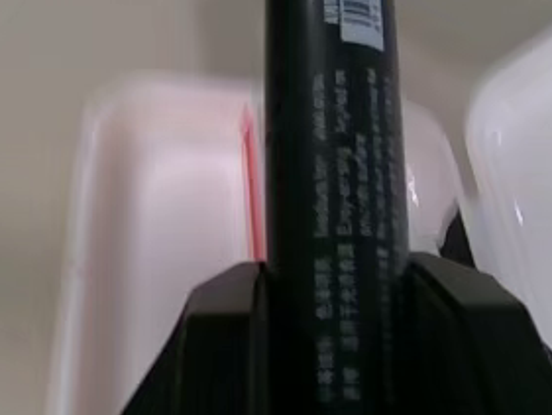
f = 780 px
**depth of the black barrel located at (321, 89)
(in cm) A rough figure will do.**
Close to 10 cm.

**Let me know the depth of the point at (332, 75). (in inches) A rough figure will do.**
Roughly 4 in.

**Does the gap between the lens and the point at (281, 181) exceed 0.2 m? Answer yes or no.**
No.

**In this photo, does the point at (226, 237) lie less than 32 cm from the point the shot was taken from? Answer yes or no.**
Yes.

